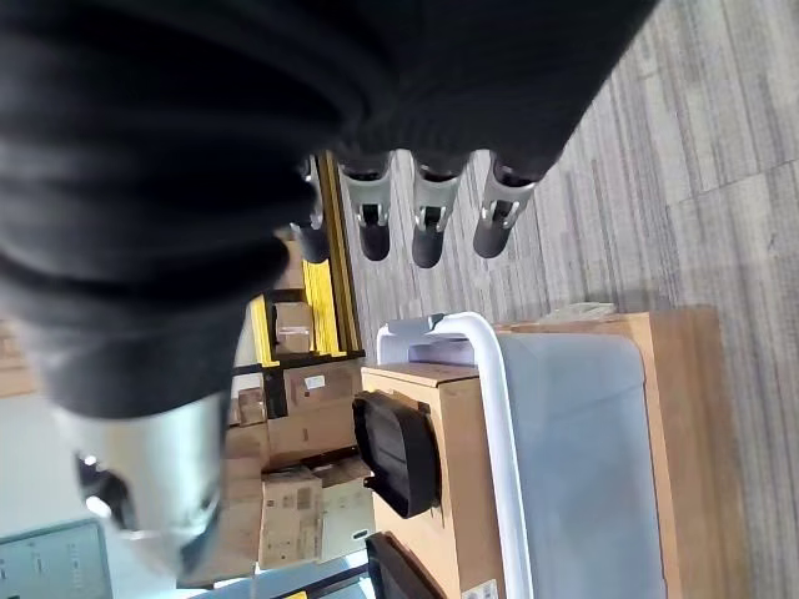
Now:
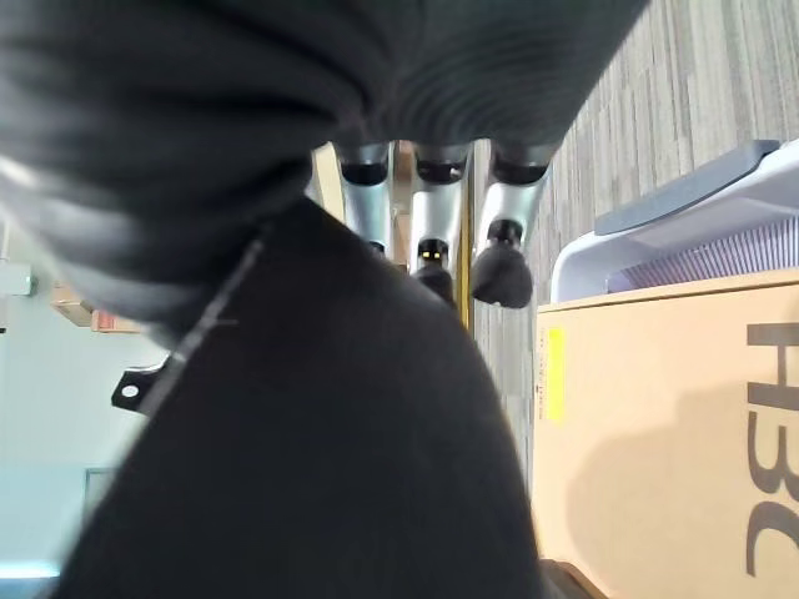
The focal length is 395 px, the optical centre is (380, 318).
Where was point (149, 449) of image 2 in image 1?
on the gripper
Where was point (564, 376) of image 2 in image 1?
hidden
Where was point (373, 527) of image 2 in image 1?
out of view
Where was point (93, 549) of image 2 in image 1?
on the gripper
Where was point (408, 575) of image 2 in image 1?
out of view
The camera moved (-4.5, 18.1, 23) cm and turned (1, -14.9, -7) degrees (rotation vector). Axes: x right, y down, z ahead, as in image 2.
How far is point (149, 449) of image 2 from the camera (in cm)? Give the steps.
Same point in image 1: it moves with the camera, so can't triangulate
Estimated depth: about 5.1 cm
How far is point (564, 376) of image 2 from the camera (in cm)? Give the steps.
Same point in image 1: hidden, so can't triangulate
Estimated depth: about 47.0 cm
